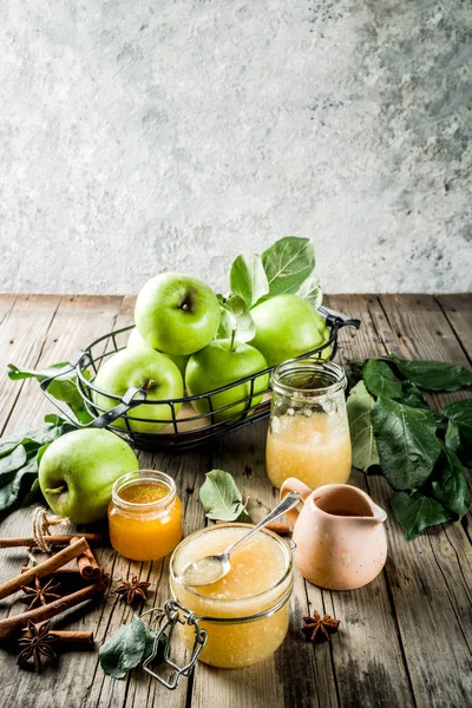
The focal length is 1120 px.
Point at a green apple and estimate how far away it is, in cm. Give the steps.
Location: (84, 472)
Endpoints: (53, 511), (116, 436)
Apparent size = √((116 − 53)² + (511 − 436)²) = 98 px
Actual size ≈ 8.5 cm
Distance = focal length × actual size ÷ apparent size = 1120 × 8.5 ÷ 98 = 97.1 cm
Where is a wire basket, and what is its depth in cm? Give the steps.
Location: (181, 408)
Endpoints: (60, 411), (358, 328)
Apparent size = √((358 − 60)² + (411 − 328)²) = 309 px
Actual size ≈ 29.6 cm
Distance = focal length × actual size ÷ apparent size = 1120 × 29.6 ÷ 309 = 107.3 cm
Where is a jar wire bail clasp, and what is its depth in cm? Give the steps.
Location: (169, 625)
Endpoints: (169, 688), (179, 603)
Apparent size = √((179 − 169)² + (688 − 603)²) = 86 px
Actual size ≈ 6.2 cm
Distance = focal length × actual size ÷ apparent size = 1120 × 6.2 ÷ 86 = 80.7 cm
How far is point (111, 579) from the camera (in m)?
0.918
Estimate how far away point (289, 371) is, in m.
1.027
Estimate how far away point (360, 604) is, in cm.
88.6
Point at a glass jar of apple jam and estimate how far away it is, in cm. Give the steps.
Location: (236, 595)
Endpoints: (231, 524), (241, 667)
Apparent size = √((241 − 231)² + (667 − 524)²) = 143 px
Actual size ≈ 10.5 cm
Distance = focal length × actual size ÷ apparent size = 1120 × 10.5 ÷ 143 = 82.2 cm
